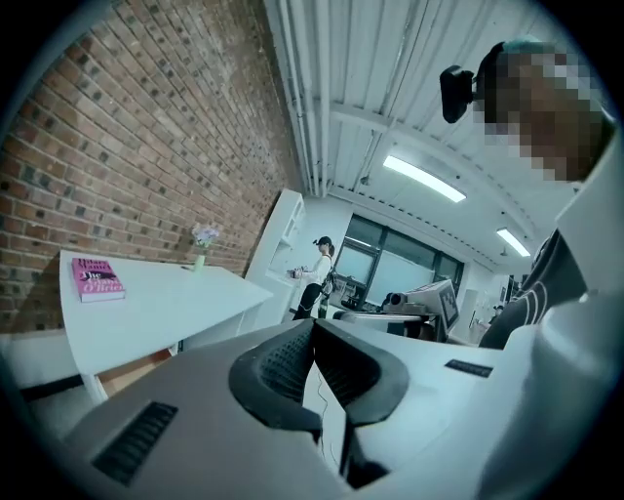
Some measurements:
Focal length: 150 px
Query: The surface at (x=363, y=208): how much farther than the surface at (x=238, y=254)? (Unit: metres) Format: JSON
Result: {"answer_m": 1.74}
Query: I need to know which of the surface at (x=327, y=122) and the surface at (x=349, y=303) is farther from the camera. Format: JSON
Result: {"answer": "surface at (x=349, y=303)"}
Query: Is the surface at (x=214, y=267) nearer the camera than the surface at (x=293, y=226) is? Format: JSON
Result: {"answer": true}
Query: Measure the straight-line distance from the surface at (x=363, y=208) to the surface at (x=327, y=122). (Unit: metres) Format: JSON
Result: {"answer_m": 2.34}
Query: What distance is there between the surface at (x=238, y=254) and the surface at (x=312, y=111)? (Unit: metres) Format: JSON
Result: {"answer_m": 1.86}
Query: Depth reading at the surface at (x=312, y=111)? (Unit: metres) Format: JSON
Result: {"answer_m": 1.29}
